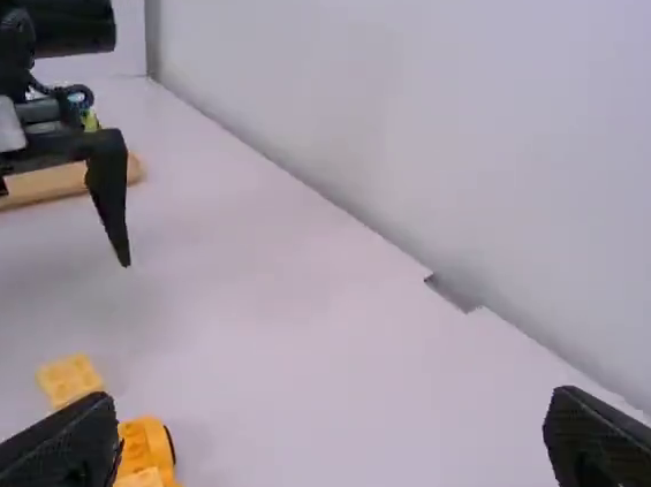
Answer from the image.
Q: distance camera the spot at 14,214
A. 0.706 metres
B. 1.042 metres
C. 1.538 metres
D. 0.478 metres
A: D.
Q: distance camera the spot at 588,355
A. 0.104 metres
B. 0.467 metres
C. 0.221 metres
A: B.
Q: distance camera the spot at 529,260
A. 1.061 metres
B. 0.485 metres
A: B.
